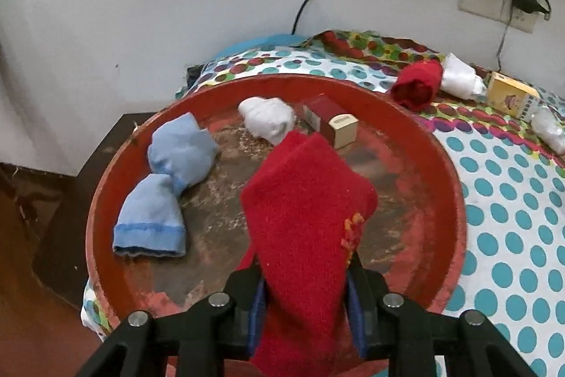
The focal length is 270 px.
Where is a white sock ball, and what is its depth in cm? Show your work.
Position in the image: (268, 119)
Edge pixels: (252, 135), (279, 98)
Apparent size = √((279 - 252)² + (135 - 98)²) = 46 px
True size ≈ 4.7 cm
Depth = focal length · true size / apparent size = 270 · 4.7 / 46 = 27.6 cm
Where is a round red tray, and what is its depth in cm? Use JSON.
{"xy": [448, 179], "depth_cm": 20.7}
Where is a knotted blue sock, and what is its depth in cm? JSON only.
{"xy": [163, 188], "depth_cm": 19.6}
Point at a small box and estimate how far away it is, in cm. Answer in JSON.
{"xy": [343, 130], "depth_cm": 26.5}
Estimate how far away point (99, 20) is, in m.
0.420
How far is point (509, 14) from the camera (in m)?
0.319
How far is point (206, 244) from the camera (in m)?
0.208
